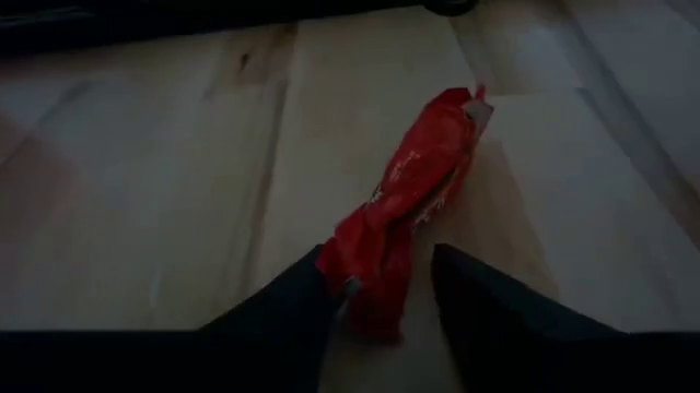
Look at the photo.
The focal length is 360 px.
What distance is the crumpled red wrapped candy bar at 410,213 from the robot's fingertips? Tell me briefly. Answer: It measures 2.2 cm.
